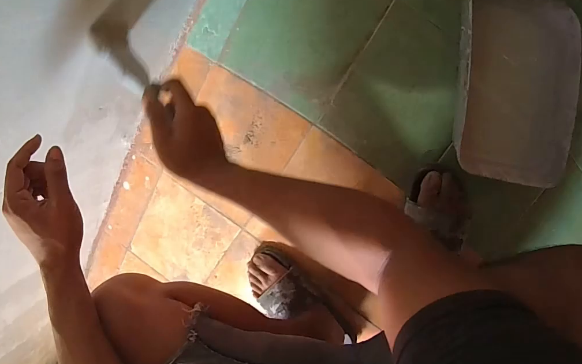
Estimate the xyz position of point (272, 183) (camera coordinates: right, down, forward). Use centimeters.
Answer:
(-2.0, 0.1, 37.4)

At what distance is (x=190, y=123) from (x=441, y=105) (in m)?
0.38

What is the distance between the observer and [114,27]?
376 millimetres

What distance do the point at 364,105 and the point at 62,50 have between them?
1.428 feet

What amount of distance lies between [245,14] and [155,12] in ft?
0.52

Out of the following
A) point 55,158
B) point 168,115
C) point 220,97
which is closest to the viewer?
point 55,158

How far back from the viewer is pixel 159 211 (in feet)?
2.38

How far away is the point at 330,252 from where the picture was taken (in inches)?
14.00

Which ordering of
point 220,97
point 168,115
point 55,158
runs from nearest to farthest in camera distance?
point 55,158
point 168,115
point 220,97

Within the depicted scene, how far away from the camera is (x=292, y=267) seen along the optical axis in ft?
2.16

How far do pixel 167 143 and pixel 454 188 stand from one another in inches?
17.13

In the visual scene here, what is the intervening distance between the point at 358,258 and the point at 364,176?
0.27m

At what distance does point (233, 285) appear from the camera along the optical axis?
74.5 centimetres

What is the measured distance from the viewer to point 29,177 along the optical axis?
31.0 cm

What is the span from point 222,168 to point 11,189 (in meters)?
0.24

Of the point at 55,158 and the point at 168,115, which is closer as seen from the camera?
the point at 55,158

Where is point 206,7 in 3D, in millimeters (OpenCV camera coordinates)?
(-131, -299, 542)

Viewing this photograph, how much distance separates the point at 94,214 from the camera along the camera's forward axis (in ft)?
2.33

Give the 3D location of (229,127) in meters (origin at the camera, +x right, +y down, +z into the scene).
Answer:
(-0.108, -0.098, 0.623)

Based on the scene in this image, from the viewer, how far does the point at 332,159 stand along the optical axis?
59.8cm

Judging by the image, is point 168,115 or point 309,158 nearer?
point 168,115

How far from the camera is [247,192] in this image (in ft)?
1.28
